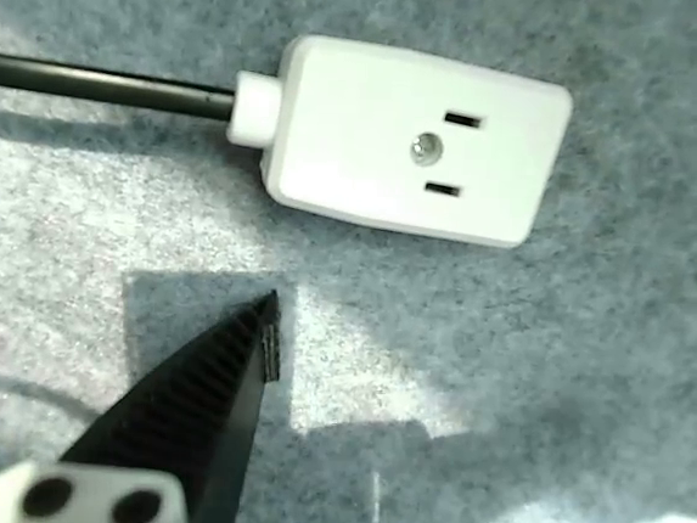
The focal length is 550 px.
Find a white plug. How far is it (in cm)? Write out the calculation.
Location: (409, 141)
Endpoints: (235, 104), (549, 173)
Size in the image = √((549 - 235)² + (173 - 104)²) = 321 px
True size ≈ 5.5 cm
Distance from the camera = focal length · true size / size in the image = 550 · 5.5 / 321 = 9.4 cm
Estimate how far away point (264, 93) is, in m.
0.087
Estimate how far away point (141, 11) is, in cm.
10.2
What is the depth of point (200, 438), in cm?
8.8
